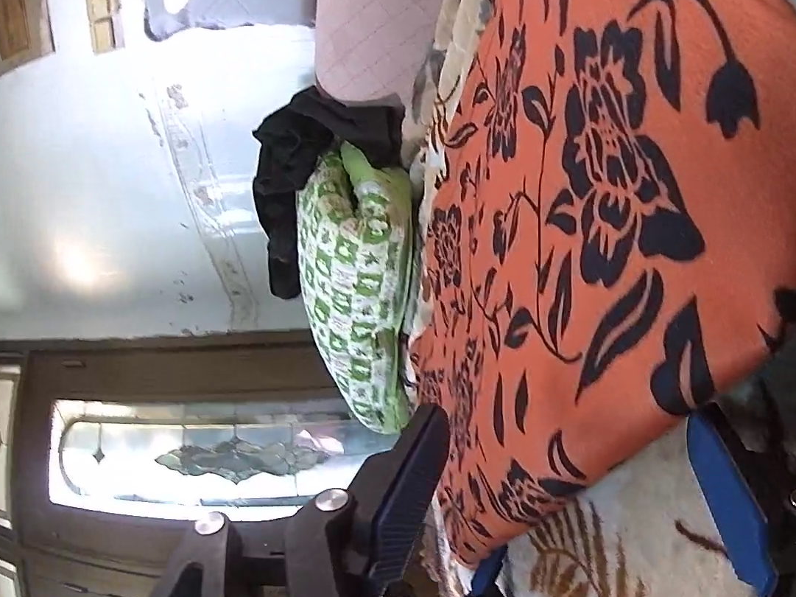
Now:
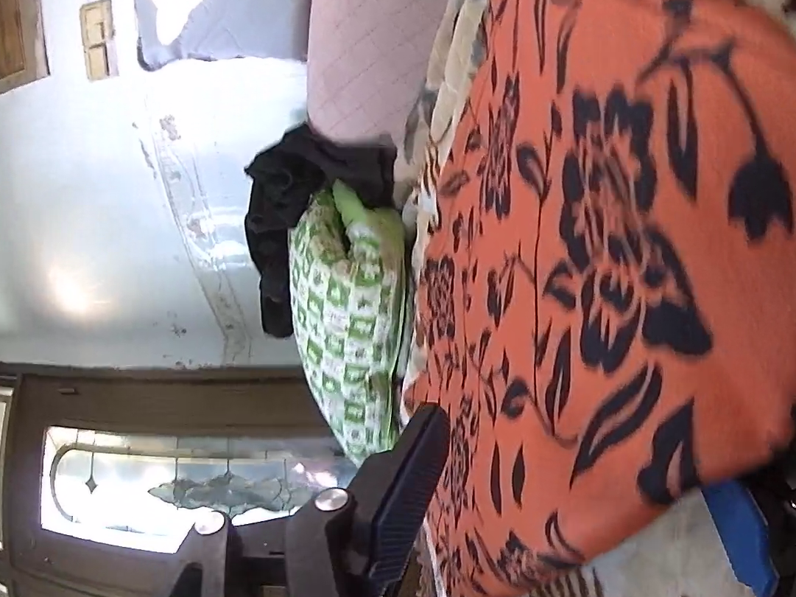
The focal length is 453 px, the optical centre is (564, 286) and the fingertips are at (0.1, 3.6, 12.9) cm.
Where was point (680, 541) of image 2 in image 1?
[673, 464]
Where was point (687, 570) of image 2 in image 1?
[680, 493]
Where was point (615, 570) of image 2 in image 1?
[611, 500]
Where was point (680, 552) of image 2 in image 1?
[673, 475]
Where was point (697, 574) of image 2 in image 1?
[690, 496]
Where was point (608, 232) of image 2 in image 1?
[606, 154]
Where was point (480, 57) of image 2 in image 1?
[488, 15]
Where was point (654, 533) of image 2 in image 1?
[648, 460]
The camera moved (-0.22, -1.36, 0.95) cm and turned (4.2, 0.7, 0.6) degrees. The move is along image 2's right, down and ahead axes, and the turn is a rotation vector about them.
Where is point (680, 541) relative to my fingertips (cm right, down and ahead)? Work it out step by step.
In image 1: (673, 464)
Lens distortion: too large to triangulate
Depth by eye ≈ 12.8 cm
Right of the camera ≈ 3.8 cm
Down from the camera ≈ 8.3 cm
Offset = (right, down, depth) − fingertips = (3.8, 8.3, 12.8) − (0.1, 3.6, 12.9) = (3.7, 4.7, -0.1) cm
If I closed now, would that point be between the fingertips? no
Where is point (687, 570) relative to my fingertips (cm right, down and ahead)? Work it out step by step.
In image 1: (680, 493)
Lens distortion: too large to triangulate
Depth by eye ≈ 12.3 cm
Right of the camera ≈ 4.0 cm
Down from the camera ≈ 9.3 cm
Offset = (right, down, depth) − fingertips = (4.0, 9.3, 12.3) − (0.1, 3.6, 12.9) = (3.9, 5.7, -0.6) cm
If I closed now, would that point be between the fingertips? no
